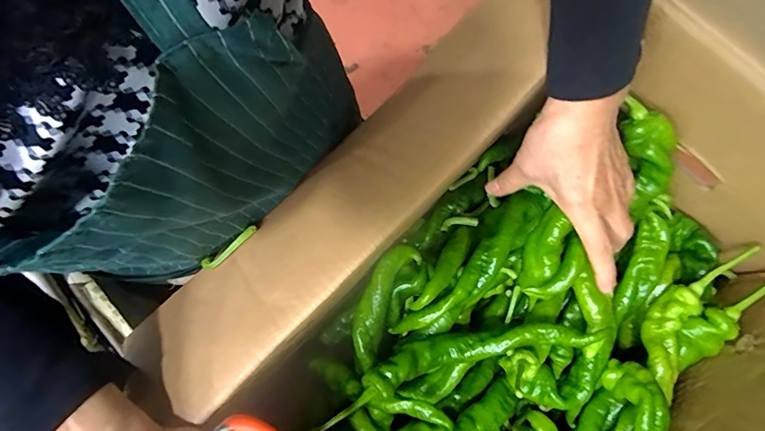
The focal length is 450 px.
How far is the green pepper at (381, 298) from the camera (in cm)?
41.1
